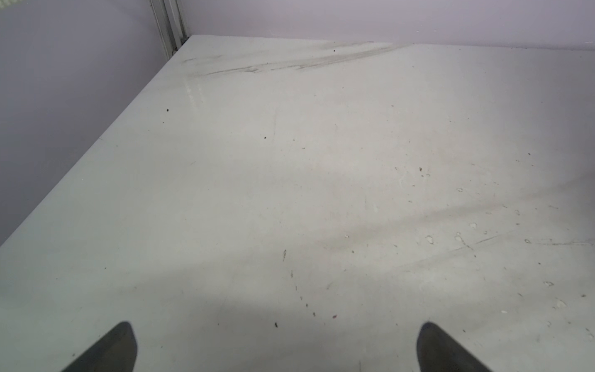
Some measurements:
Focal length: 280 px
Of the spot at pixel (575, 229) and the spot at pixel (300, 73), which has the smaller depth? spot at pixel (575, 229)
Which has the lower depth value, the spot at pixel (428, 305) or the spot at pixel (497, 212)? spot at pixel (428, 305)
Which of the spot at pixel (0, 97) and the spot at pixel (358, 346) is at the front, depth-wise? spot at pixel (358, 346)
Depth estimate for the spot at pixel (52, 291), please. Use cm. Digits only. 16.8
